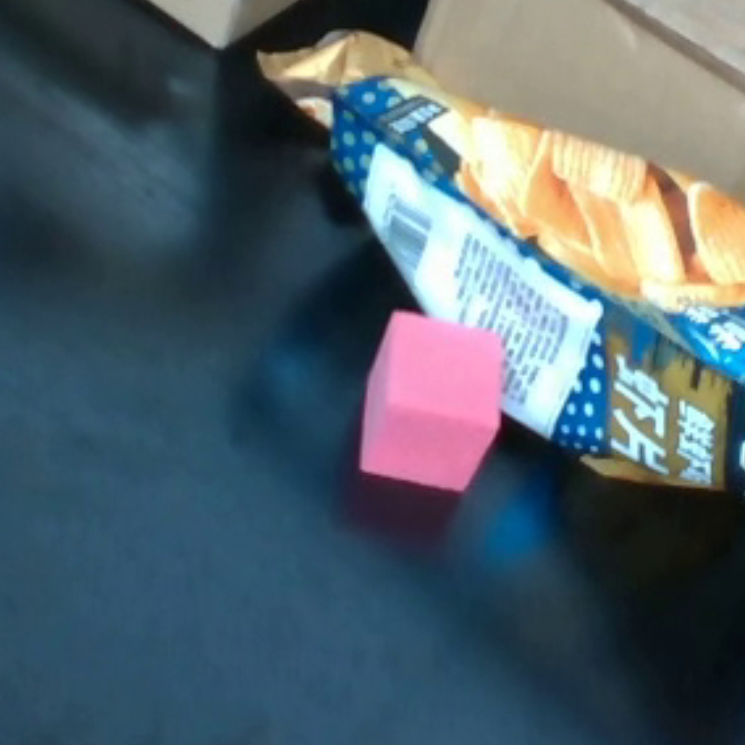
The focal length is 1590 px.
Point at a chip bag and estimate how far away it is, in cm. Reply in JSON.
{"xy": [680, 352], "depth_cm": 46.5}
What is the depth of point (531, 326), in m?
0.500
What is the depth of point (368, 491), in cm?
49.8
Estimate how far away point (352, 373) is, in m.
0.527
